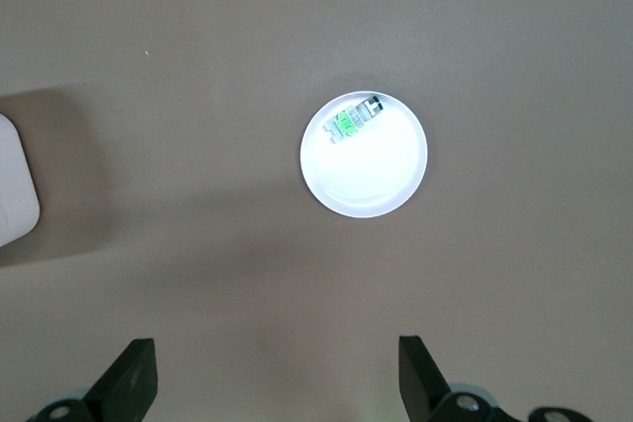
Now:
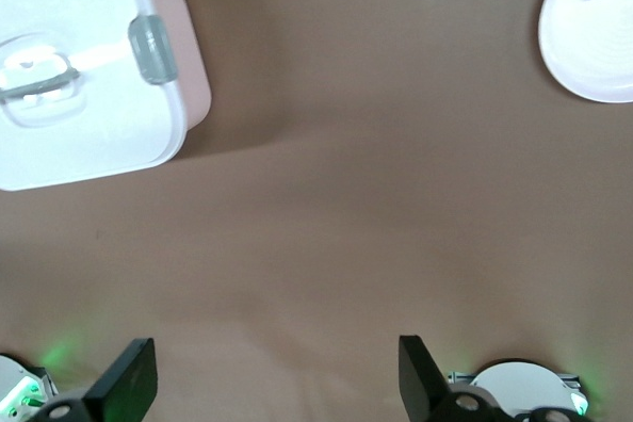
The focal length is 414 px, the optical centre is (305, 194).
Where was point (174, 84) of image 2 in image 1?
out of view
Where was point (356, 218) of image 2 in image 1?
[177, 316]
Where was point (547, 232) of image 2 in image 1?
[334, 320]
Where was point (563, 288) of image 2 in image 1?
[355, 367]
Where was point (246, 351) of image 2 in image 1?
out of view
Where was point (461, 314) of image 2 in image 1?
[277, 399]
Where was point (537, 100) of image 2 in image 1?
[310, 214]
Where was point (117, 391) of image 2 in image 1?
on the gripper
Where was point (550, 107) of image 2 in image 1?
[320, 219]
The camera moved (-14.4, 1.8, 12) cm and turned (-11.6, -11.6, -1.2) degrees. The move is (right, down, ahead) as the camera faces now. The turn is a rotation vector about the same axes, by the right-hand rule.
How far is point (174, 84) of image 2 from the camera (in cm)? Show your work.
Same point in image 1: out of view, so can't triangulate
Estimated depth ≈ 43.8 cm
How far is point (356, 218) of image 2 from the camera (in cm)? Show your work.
Same point in image 1: (177, 316)
Lens distortion: small
With the camera's turn undone = (177, 316) rotated by (11.6, 11.6, 1.2) degrees = (266, 224)
Parallax in x = 266 - 356 = -90 px
Pixels from centre = 266 - 305 = -39 px
Depth = (focal length · move right - pixels from centre · move ahead) / parallax = (414 · (-14.4) - (-39) · 12) / (-90) = (-5961.6 - (-468)) / (-90) = -5493.6 / (-90) = 61.0 cm
